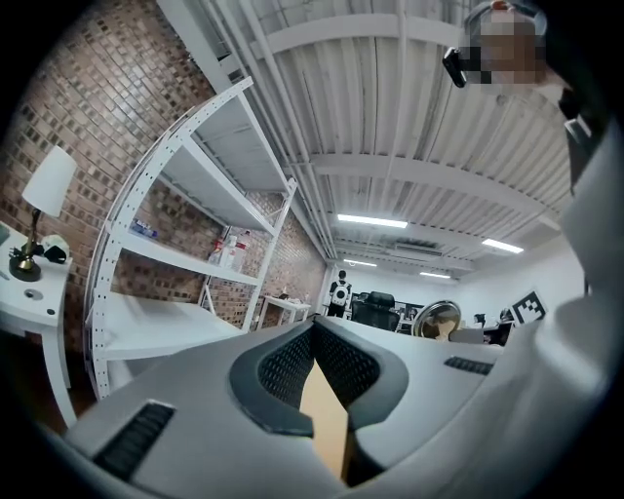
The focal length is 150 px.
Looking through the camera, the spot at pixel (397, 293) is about 4.367 m away.
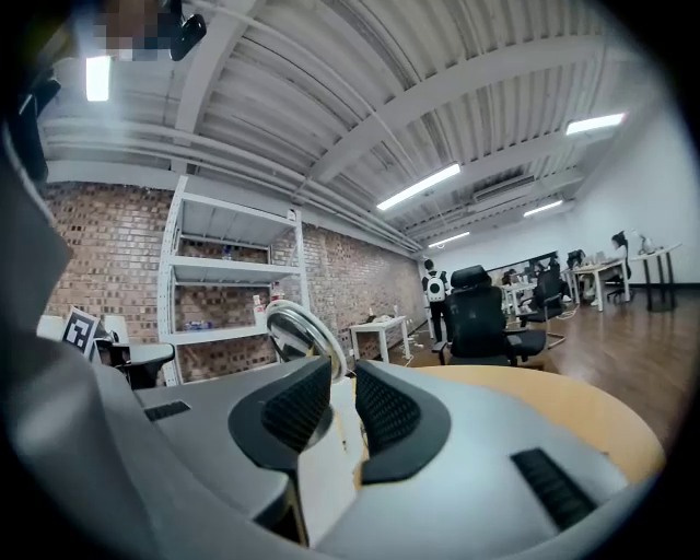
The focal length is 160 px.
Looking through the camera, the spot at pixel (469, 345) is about 1.124 m away.
